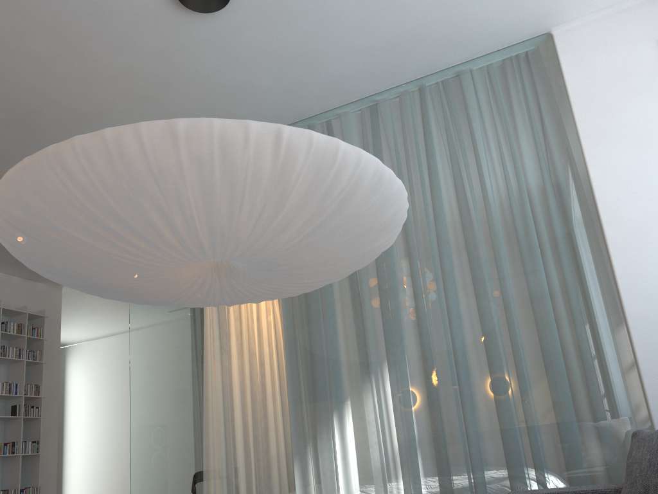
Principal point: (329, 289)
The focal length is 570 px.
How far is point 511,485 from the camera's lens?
2.60 m

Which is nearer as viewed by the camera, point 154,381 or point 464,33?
point 464,33

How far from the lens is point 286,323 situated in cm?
326

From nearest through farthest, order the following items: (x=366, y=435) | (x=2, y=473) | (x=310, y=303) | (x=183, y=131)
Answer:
(x=183, y=131), (x=366, y=435), (x=310, y=303), (x=2, y=473)

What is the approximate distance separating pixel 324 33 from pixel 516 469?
2.29 m

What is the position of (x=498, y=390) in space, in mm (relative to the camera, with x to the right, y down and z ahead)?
(811, 481, 2712)

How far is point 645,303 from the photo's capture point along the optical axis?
254 centimetres

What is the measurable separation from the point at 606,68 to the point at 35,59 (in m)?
2.83

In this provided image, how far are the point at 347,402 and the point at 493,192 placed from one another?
1.34m

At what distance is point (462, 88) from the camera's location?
3131 mm

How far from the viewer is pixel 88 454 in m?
7.89

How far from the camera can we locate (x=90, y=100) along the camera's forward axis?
3141 mm

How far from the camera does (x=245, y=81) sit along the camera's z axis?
3.12m

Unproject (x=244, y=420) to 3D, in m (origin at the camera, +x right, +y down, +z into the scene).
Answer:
(-0.48, 0.75, 3.24)

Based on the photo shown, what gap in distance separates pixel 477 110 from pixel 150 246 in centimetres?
205

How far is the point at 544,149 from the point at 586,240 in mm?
525

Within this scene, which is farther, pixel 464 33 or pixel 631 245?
pixel 464 33

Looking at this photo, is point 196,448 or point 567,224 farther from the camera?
point 196,448

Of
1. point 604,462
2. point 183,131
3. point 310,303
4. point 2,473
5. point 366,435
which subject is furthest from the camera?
point 2,473

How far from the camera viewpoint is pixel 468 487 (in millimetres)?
2675

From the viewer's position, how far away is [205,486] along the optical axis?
3.25m

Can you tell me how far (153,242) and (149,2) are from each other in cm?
141

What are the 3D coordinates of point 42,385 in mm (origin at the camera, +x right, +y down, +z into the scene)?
(-2709, 904, 5365)
